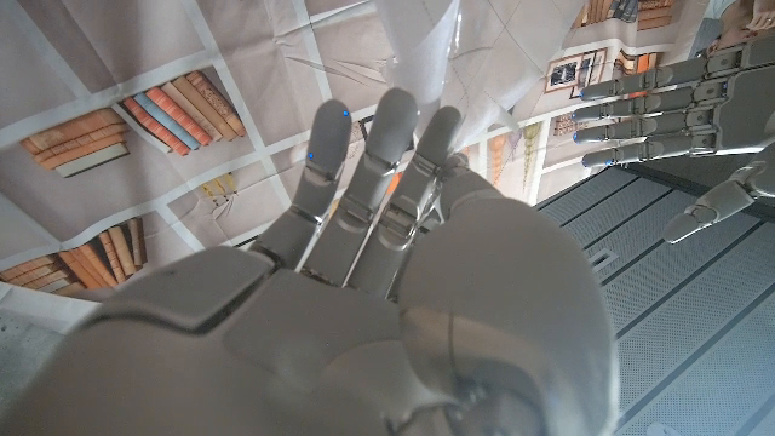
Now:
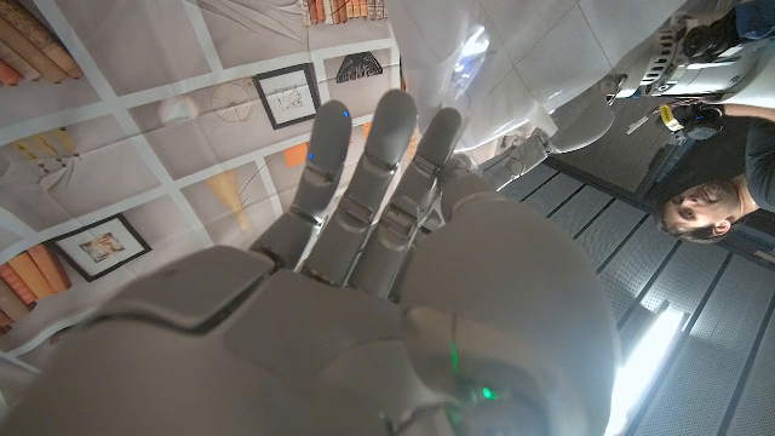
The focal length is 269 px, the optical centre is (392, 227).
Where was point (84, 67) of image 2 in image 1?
[247, 127]
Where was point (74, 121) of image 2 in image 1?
[237, 167]
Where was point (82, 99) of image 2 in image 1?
[244, 151]
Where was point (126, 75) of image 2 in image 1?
[272, 130]
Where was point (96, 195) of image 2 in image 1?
[243, 222]
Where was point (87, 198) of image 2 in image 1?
[238, 224]
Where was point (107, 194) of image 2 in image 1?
[250, 221]
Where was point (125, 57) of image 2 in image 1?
[273, 117]
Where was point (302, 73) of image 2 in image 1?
hidden
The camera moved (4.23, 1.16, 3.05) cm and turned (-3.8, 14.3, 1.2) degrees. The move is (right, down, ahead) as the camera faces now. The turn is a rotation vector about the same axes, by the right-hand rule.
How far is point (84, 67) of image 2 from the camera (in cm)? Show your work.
In image 1: (247, 127)
Lens distortion: small, but non-square pixels can throw off triangulation
Depth by eye ≈ 36.8 cm
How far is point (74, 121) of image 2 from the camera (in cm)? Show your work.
In image 1: (237, 167)
Lens distortion: small, but non-square pixels can throw off triangulation
Depth by eye ≈ 39.0 cm
